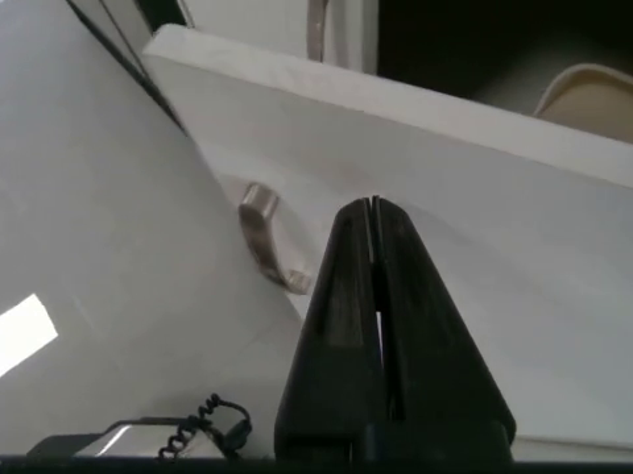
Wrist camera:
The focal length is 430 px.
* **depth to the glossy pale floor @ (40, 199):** 119.2 centimeters
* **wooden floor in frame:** no
